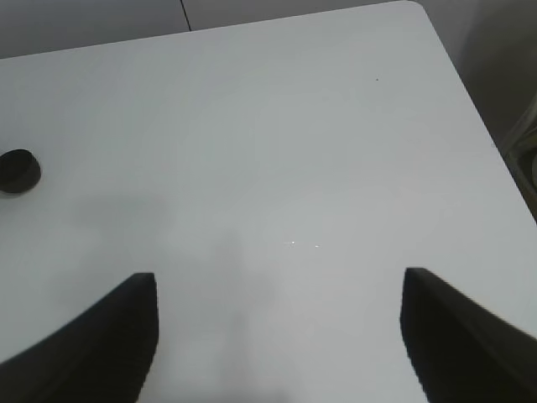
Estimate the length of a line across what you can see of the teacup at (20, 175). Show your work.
Real size ≈ 5.0 cm
Edges: (20, 149), (20, 194)
Apparent size = 194 - 149 = 45 px
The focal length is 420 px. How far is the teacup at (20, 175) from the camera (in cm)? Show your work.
Distance = focal length * real size / apparent size = 420 * 5.0 / 45 = 46.7 cm
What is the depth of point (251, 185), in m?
0.430
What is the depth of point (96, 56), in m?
0.569
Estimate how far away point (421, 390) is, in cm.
7.8
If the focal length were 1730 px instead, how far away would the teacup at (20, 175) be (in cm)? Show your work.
Distance = focal length * real size / apparent size = 1730 * 5.0 / 45 = 192.2 cm
